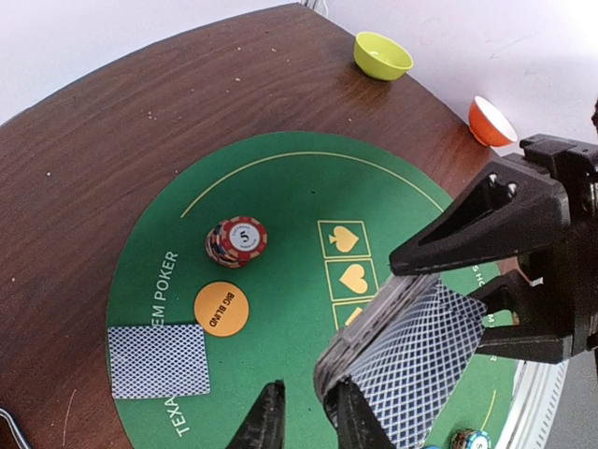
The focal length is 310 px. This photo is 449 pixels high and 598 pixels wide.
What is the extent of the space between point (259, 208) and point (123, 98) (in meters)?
0.24

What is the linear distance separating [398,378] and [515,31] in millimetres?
632

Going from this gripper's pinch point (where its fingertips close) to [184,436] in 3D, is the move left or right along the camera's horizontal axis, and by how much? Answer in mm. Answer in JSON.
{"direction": "left", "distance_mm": 103}

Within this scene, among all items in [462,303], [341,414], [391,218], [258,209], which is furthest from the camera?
[391,218]

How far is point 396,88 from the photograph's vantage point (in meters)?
0.52

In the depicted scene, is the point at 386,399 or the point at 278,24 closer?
the point at 386,399

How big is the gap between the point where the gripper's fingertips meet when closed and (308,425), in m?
0.19

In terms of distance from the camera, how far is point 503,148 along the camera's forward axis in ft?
1.79

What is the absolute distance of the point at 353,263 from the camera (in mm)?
329

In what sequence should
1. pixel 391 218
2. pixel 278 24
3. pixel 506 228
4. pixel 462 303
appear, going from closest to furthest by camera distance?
1. pixel 506 228
2. pixel 462 303
3. pixel 391 218
4. pixel 278 24

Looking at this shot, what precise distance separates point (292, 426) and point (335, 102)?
0.45 metres

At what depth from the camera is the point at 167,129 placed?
13.15 inches

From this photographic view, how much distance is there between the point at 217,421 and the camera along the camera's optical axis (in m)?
0.22

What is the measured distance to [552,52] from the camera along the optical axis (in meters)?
0.39

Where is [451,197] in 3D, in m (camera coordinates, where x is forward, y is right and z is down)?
(0.431, 0.213, -0.053)

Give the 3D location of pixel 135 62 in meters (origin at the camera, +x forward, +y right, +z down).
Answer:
(0.369, -0.255, -0.253)

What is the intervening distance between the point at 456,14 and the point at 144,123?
1.914ft

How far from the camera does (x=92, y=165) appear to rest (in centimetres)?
28.6

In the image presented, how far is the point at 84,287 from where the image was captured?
23.5cm

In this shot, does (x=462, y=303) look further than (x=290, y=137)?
No

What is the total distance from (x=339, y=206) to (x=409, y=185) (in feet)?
0.39

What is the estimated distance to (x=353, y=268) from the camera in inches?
12.84

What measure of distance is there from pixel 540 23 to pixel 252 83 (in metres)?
0.53

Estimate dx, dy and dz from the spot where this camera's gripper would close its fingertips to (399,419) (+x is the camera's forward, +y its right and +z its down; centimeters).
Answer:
(0.5, 3.3, 1.6)

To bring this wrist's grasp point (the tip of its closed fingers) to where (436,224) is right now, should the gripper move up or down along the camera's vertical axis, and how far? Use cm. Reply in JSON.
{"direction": "up", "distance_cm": 5.6}

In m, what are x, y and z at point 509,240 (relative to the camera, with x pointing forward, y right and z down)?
(0.101, 0.075, 0.003)

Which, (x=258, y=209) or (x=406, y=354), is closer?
(x=406, y=354)
